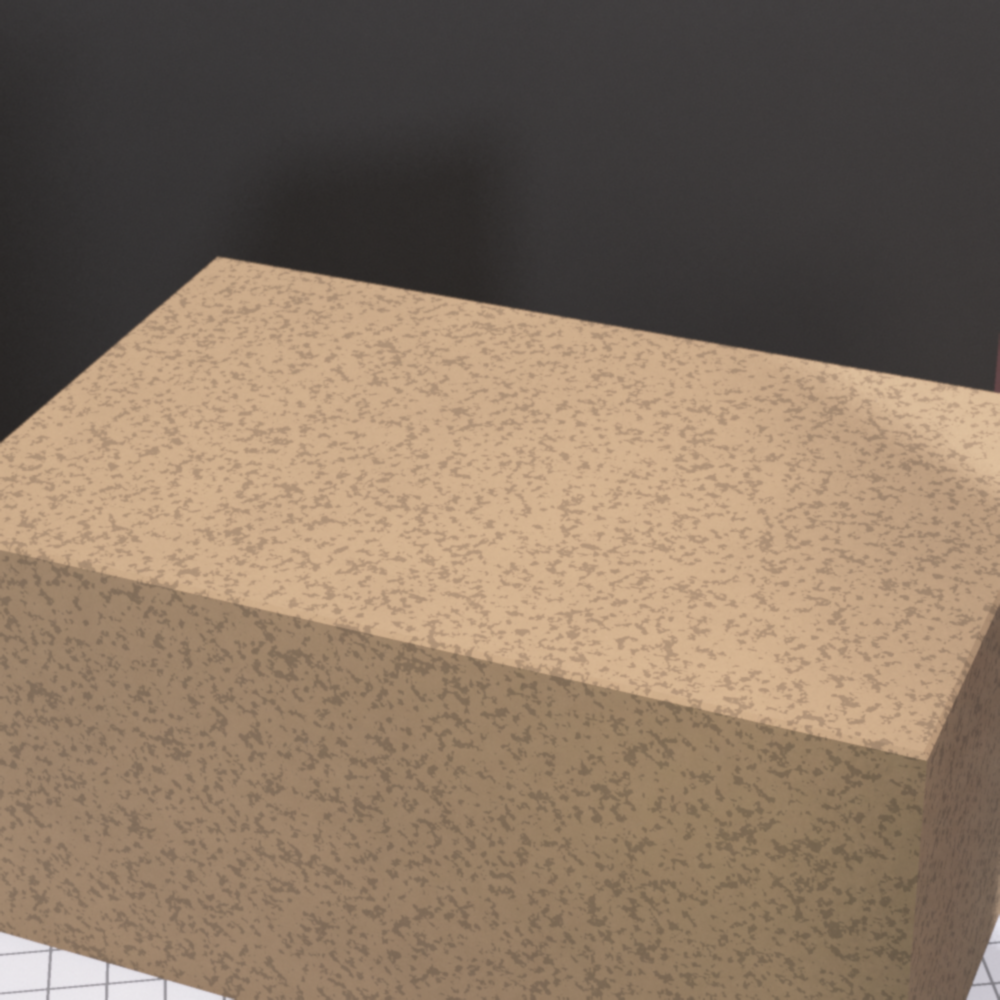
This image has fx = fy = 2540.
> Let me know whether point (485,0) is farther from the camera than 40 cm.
Yes.
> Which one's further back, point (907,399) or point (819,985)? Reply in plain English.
That would be point (907,399).
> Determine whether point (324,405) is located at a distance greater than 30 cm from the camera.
Yes.
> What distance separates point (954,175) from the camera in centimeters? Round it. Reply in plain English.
Around 88 cm.
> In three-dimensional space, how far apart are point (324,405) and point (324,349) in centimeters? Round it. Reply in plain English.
Just about 2 cm.
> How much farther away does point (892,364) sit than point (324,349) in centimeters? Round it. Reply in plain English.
Close to 44 cm.
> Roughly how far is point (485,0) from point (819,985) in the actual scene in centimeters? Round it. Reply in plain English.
The distance is about 50 cm.
